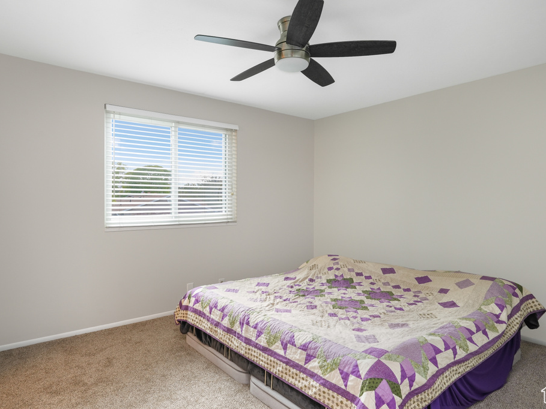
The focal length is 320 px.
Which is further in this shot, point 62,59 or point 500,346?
point 62,59

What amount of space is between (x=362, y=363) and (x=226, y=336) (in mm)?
1105

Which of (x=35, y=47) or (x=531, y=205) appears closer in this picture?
(x=35, y=47)

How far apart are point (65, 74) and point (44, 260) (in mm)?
1738

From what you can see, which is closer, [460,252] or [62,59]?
[62,59]

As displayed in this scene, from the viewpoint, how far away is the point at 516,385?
7.63ft

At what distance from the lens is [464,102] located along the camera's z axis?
3498mm

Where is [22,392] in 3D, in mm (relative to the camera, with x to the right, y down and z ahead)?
(-1673, 1258, 2097)

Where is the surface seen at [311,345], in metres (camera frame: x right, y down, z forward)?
(0.22, 0.80, 1.85)

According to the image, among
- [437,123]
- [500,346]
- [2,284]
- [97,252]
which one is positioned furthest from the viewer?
[437,123]

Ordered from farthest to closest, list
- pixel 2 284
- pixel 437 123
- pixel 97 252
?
1. pixel 437 123
2. pixel 97 252
3. pixel 2 284

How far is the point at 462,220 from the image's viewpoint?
3511mm

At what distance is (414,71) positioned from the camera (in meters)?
3.14

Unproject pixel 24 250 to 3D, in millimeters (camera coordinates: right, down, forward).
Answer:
(-2175, 408, 2753)

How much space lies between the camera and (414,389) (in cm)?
159

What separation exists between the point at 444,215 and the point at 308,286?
5.75ft

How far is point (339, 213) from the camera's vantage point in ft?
15.5

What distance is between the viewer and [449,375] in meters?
1.81

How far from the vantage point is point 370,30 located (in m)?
2.38

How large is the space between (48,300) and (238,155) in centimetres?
256

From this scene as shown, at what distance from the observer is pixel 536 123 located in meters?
3.07

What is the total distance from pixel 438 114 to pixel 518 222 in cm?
137

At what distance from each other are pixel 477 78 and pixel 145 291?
4.08m
